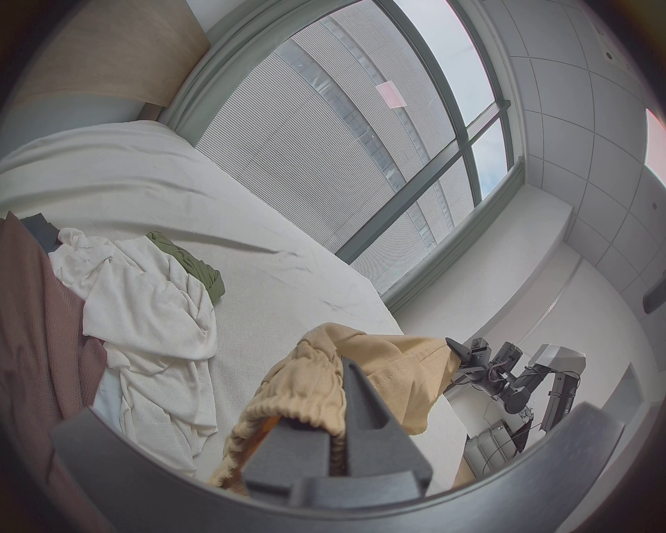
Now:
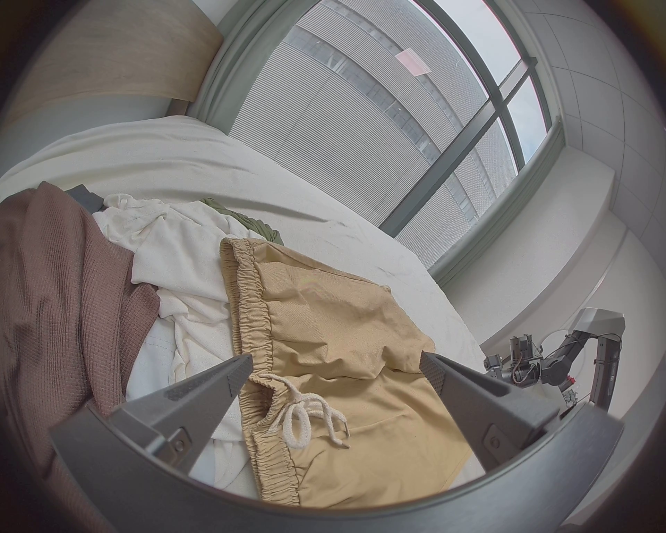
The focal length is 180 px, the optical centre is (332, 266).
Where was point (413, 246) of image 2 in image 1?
[369, 271]
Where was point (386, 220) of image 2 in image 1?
[344, 245]
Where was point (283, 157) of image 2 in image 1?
[247, 176]
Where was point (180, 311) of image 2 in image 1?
[123, 363]
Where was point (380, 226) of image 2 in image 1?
[337, 252]
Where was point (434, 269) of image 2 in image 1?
[388, 294]
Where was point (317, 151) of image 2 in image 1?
[281, 174]
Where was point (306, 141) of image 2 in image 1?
[272, 163]
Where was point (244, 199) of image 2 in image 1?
[193, 231]
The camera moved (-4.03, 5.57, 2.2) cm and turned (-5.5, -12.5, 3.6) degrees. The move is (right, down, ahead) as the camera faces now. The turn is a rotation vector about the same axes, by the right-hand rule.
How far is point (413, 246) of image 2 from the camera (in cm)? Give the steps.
In image 1: (369, 271)
Lens distortion: small
Corrected for the turn = (369, 271) rotated by (5.5, 12.5, -3.6) degrees = (412, 250)
Disparity in y = 250 - 246 = 4 px, too small to triangulate
Depth ~ 157.4 cm
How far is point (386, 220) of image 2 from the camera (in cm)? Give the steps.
In image 1: (344, 245)
Lens distortion: small
Corrected for the turn = (344, 245) rotated by (5.5, 12.5, -3.6) degrees = (383, 224)
Disparity in y = 224 - 220 = 4 px, too small to triangulate
Depth ~ 149.6 cm
